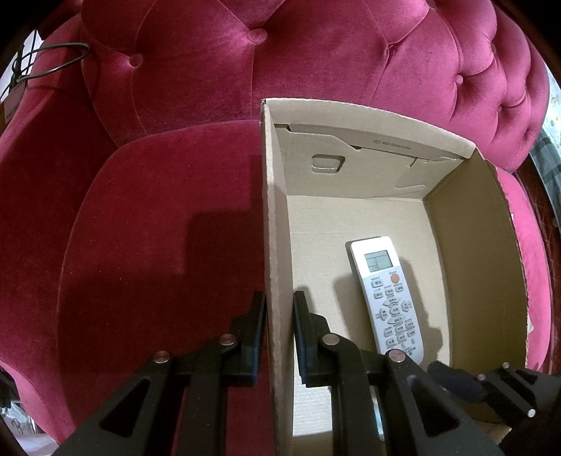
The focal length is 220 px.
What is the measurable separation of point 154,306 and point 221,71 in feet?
0.988

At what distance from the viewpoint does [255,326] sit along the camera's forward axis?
84 millimetres

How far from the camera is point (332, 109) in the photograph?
0.127 meters

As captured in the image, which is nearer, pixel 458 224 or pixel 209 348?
pixel 209 348

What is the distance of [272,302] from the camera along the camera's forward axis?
8.0cm

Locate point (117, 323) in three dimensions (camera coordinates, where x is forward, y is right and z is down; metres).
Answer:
(0.167, -0.165, 0.086)

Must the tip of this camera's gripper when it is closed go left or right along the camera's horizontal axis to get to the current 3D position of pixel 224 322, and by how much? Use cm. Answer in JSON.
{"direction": "left", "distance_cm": 4.5}

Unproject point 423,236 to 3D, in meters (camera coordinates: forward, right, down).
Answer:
(0.217, 0.176, -0.005)

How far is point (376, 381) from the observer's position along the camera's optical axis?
0.204 ft

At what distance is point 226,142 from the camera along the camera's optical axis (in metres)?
0.269

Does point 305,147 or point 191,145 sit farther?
point 191,145

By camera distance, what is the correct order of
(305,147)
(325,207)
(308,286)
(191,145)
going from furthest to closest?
(191,145) → (325,207) → (308,286) → (305,147)

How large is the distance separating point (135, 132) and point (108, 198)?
13.3 cm

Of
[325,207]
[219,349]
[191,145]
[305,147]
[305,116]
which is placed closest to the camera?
[219,349]

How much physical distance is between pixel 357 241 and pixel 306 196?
73 mm

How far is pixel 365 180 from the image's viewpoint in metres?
0.200

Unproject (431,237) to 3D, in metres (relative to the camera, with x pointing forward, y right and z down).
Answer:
(0.217, 0.190, -0.004)

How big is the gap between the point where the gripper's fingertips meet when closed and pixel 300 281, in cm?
6.8

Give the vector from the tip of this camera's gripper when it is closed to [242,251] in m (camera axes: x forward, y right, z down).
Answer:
(0.073, -0.033, -0.024)

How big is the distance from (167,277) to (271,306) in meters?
0.153

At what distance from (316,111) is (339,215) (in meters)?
0.118

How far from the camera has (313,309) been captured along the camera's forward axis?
0.185 meters

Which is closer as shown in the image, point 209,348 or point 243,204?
point 209,348

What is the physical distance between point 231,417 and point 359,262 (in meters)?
0.184

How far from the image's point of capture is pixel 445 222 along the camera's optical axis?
0.200 meters

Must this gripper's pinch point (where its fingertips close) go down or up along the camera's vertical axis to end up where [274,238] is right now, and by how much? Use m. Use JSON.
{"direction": "up", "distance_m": 0.036}

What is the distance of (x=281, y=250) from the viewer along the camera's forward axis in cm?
9.7
